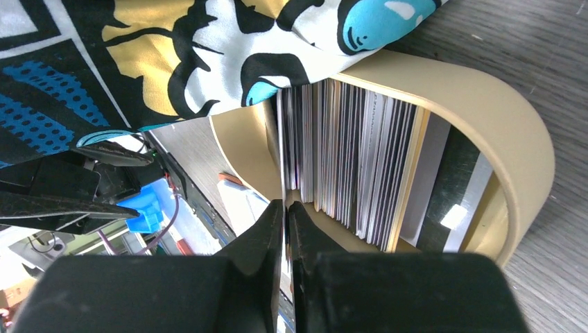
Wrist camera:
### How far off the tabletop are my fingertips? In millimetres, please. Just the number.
58

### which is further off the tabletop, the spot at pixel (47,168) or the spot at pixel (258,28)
spot at pixel (47,168)

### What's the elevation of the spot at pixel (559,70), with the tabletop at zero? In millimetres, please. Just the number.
0

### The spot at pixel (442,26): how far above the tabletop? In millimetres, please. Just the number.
0

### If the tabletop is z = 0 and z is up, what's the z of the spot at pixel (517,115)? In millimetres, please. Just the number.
20

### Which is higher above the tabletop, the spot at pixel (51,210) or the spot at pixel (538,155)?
spot at pixel (51,210)

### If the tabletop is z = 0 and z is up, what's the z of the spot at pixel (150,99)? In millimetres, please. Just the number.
95

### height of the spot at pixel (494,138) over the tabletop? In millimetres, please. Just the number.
39

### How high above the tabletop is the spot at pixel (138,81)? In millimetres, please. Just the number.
98

